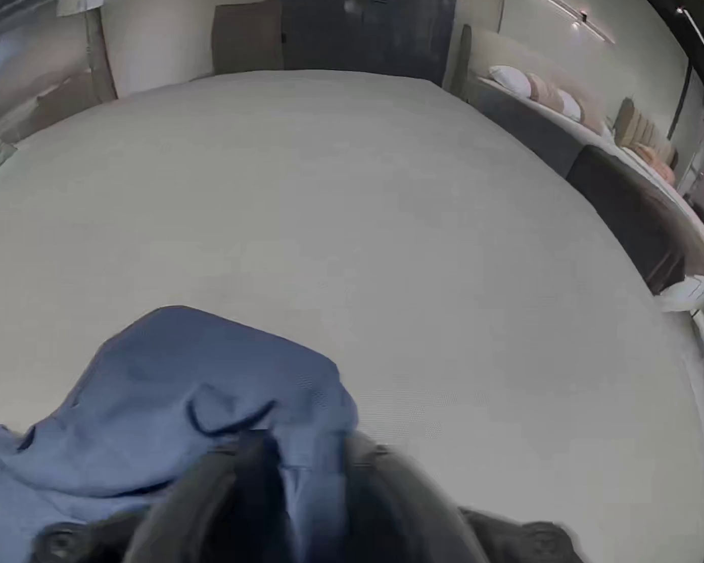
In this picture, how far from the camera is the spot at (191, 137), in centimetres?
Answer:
31.3
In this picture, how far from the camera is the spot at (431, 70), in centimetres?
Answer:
203.9
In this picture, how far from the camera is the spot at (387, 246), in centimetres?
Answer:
19.8
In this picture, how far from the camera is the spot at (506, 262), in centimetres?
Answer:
20.9
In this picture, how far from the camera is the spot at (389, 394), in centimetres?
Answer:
12.9
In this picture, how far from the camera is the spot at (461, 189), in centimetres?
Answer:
27.6
